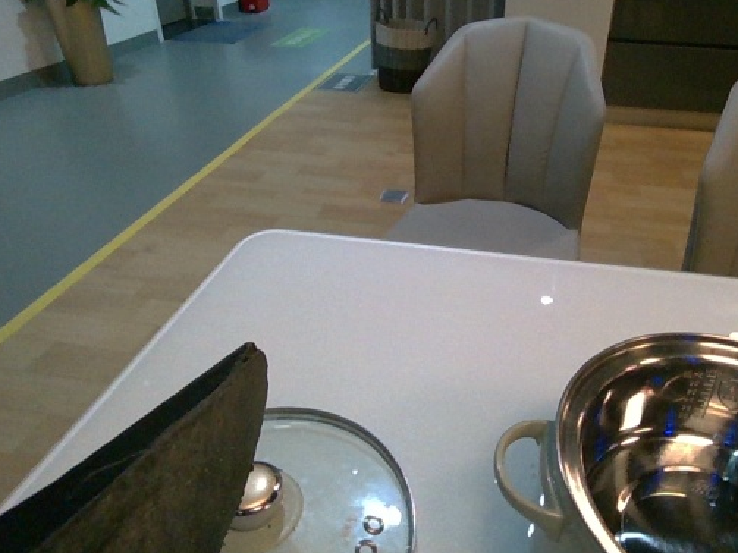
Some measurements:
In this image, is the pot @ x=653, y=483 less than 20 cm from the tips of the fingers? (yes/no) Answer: No.
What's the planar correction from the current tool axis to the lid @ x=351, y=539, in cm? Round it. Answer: Left: 9 cm and down: 34 cm.
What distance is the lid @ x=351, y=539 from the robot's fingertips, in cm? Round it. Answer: About 40 cm.
